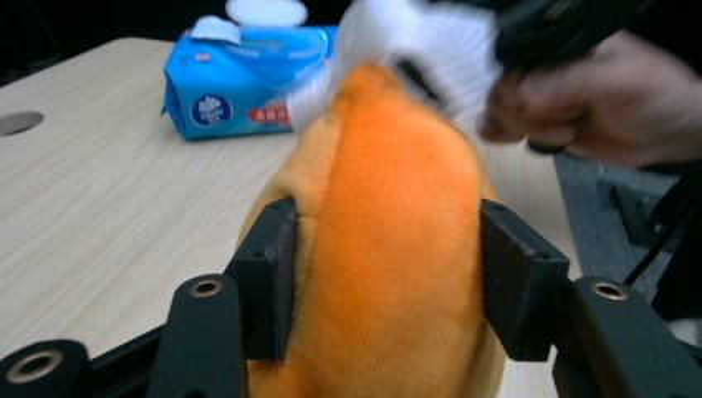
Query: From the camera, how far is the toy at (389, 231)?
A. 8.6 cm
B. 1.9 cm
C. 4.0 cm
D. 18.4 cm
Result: A
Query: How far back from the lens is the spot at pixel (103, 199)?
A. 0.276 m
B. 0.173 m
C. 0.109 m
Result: A
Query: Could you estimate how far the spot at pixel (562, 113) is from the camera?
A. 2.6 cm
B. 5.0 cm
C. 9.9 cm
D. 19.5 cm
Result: D
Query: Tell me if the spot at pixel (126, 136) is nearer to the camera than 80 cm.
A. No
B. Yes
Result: B
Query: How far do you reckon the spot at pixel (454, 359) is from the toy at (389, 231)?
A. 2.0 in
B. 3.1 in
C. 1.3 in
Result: C
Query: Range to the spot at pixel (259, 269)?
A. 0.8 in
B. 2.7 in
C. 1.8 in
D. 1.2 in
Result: B
